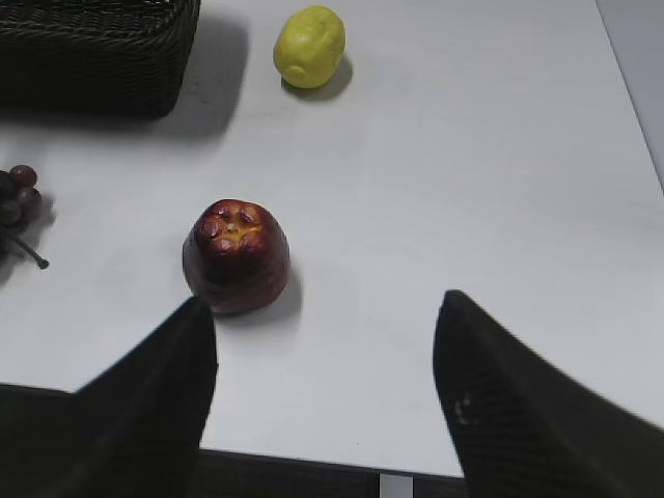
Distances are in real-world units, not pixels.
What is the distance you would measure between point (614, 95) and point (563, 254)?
0.221 m

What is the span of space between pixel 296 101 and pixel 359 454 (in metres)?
0.338

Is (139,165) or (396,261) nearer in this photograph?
(396,261)

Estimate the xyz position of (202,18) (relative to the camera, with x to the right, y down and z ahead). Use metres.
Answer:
(-0.154, -0.248, 0.599)

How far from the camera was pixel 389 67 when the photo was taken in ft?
1.798

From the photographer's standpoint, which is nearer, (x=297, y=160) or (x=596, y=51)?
(x=297, y=160)

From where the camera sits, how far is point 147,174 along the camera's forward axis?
0.453 meters

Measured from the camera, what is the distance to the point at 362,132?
1.602ft

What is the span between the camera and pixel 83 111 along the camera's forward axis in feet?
1.603

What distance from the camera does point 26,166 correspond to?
1.385ft

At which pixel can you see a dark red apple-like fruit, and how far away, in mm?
[238, 257], 322 mm

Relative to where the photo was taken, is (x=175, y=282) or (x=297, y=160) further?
(x=297, y=160)

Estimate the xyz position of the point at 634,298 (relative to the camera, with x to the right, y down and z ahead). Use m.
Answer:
(0.219, 0.050, 0.375)

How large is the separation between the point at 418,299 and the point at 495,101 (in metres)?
0.247

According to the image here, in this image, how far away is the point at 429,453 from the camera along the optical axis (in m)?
0.316

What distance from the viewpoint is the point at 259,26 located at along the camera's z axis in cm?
59.1

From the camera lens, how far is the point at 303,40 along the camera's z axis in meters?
0.482

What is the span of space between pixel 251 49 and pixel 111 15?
0.479 ft
